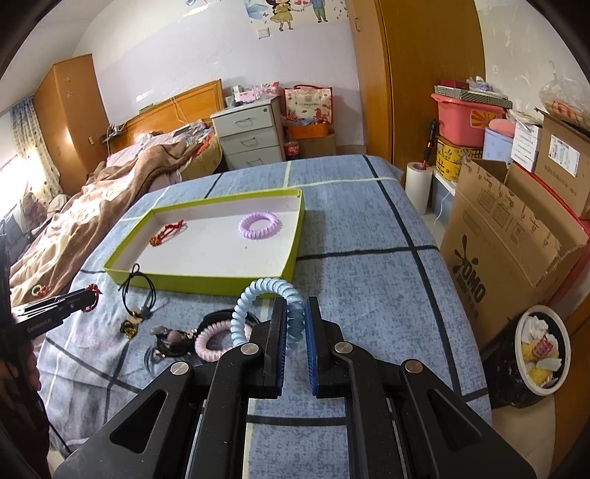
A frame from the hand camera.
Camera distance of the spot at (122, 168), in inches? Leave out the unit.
48.7

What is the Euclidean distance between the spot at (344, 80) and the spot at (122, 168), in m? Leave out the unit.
1.783

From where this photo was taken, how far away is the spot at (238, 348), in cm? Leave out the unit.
7.6

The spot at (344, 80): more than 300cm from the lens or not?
no

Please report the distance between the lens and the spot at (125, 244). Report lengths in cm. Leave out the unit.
29.2

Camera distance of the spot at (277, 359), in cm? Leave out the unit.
7.3

